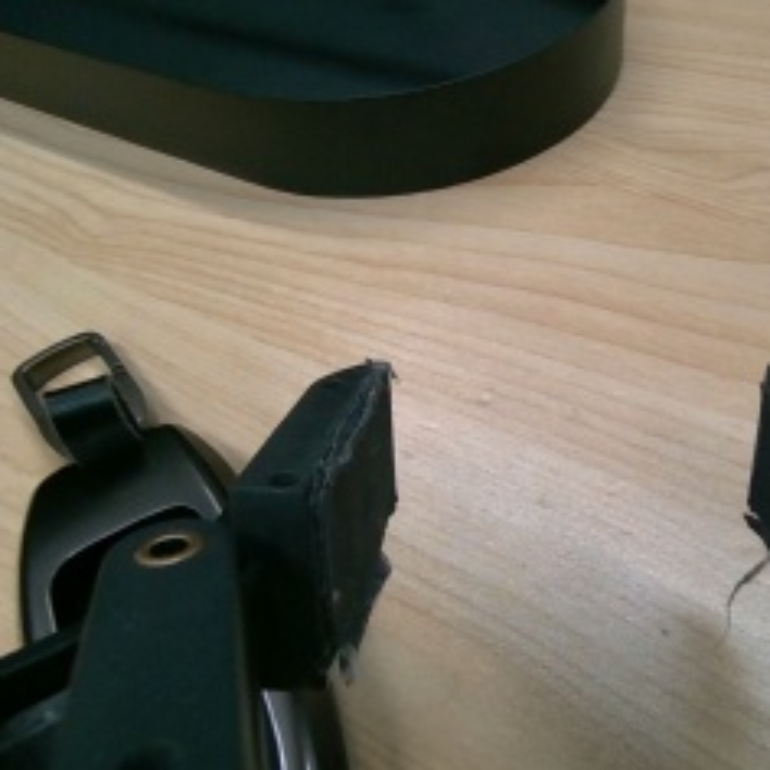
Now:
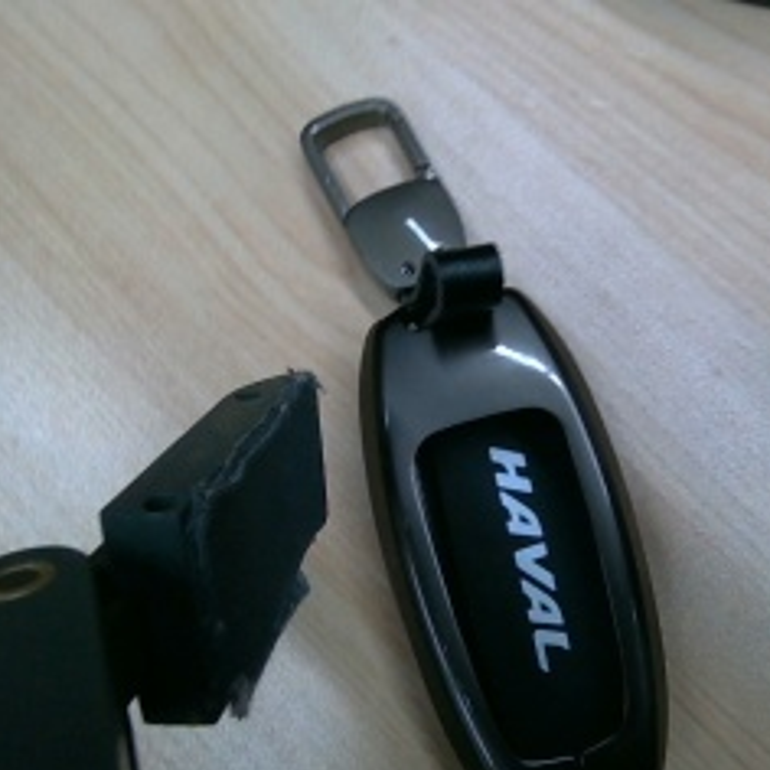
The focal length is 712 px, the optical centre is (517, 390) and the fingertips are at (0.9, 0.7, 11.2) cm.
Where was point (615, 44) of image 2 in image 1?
[292, 248]
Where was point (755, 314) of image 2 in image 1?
[436, 399]
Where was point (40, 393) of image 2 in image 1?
out of view
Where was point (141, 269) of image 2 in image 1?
out of view
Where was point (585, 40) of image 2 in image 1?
[268, 253]
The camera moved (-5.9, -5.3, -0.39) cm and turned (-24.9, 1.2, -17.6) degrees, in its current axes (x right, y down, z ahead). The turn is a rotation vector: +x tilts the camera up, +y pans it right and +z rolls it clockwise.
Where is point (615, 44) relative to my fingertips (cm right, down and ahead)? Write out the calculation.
Same point in image 1: (292, 248)
Lens distortion: small
With the camera's turn undone = (292, 248) rotated by (24.9, -1.2, 17.6) degrees = (341, -217)
Disparity in x = 341 - 615 = -274 px
Pixels from centre = 341 - 517 = -176 px
Depth = (focal length * move right - pixels from centre * move ahead) / disparity = (712 * (-5.9) - (-176) * (-0.39)) / (-274) = (-4200.8 - 68.64) / (-274) = -4269.44 / (-274) = 15.6 cm
Right of the camera = (x - centre x) * depth / focal length = (615 - 517) * 15.6 / 712 = 2.1 cm
Down from the camera = (y - centre y) * depth / focal length = (44 - 390) * 15.6 / 712 = -7.6 cm
From the fingertips = (right, down, depth) - fingertips = (2.1, -7.6, 15.6) - (0.9, 0.7, 11.2) = (1.2, -8.3, 4.4) cm
Would closing now pinch that exact spot? no
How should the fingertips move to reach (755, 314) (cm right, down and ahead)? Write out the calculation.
Same point in image 1: (436, 399)
Lens distortion: small
With the camera's turn undone = (436, 399) rotated by (24.9, -1.2, 17.6) degrees = (464, 44)
Disparity in x = 464 - 755 = -291 px
Pixels from centre = 464 - 517 = -53 px
Depth = (focal length * move right - pixels from centre * move ahead) / disparity = (712 * (-5.9) - (-53) * (-0.39)) / (-291) = (-4200.8 - 20.67) / (-291) = -4221.47 / (-291) = 14.5 cm
Right of the camera = (x - centre x) * depth / focal length = (755 - 517) * 14.5 / 712 = 4.8 cm
Down from the camera = (y - centre y) * depth / focal length = (314 - 390) * 14.5 / 712 = -1.5 cm
From the fingertips = (right, down, depth) - fingertips = (4.8, -1.5, 14.5) - (0.9, 0.7, 11.2) = (3.9, -2.2, 3.3) cm
Would closing now pinch that exact spot? no
